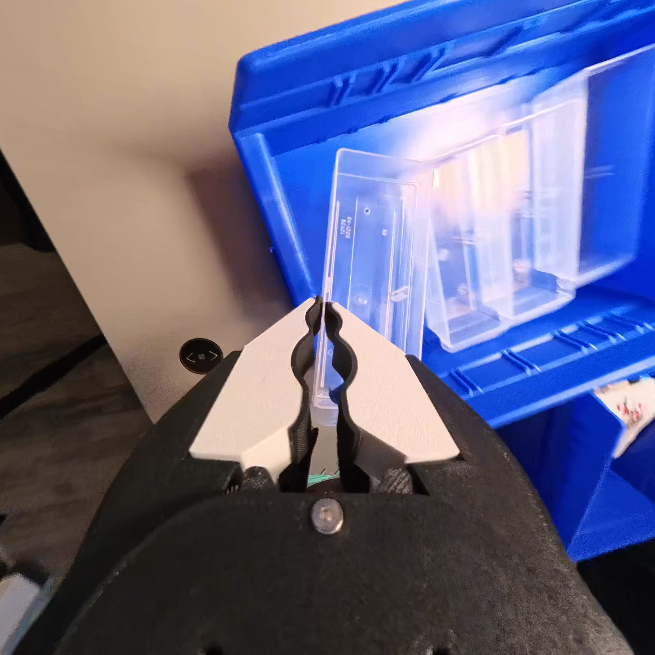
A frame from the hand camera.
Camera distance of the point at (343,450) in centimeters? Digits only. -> 7.8
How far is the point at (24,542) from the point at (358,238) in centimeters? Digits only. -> 224.7
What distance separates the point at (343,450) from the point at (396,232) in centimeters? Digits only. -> 13.6
